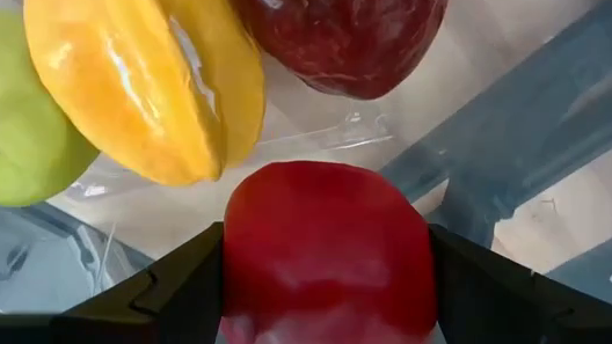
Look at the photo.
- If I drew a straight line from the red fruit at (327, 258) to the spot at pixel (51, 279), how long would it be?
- ~0.247 metres
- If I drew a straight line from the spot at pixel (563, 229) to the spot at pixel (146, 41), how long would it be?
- ~0.314 metres
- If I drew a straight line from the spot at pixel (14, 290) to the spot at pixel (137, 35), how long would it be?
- ~0.238 metres
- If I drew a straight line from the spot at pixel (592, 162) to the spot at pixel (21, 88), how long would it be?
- ~0.312 metres
